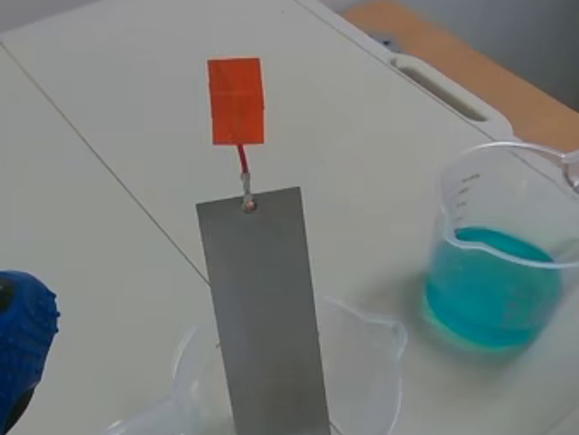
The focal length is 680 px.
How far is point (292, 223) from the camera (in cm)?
28.7
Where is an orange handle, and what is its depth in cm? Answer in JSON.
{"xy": [237, 105], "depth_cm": 27.0}
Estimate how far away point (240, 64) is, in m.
0.266
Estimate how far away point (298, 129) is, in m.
0.520
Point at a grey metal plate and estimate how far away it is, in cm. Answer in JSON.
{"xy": [264, 329], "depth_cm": 30.0}
